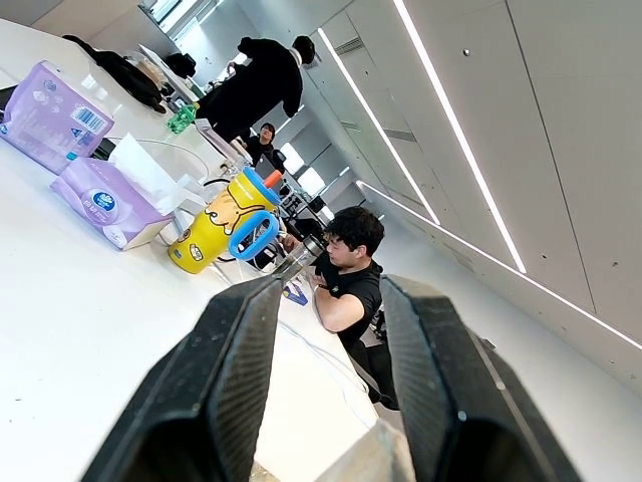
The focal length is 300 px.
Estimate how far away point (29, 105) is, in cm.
37.3
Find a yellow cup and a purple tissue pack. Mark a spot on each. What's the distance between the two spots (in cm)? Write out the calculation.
Yellow cup: pixel (219, 228), depth ≈ 51.1 cm
Purple tissue pack: pixel (50, 121), depth ≈ 38.9 cm
Offset across the image ≈ 21.5 cm
Depth offset = 51.1 − 38.9 = 12.2 cm
Straight-line distance = √(offset across the image² + depth offset²) = √(21.5² + 12.2²) = 24.7 cm
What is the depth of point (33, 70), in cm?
35.9
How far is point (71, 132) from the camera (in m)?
0.404
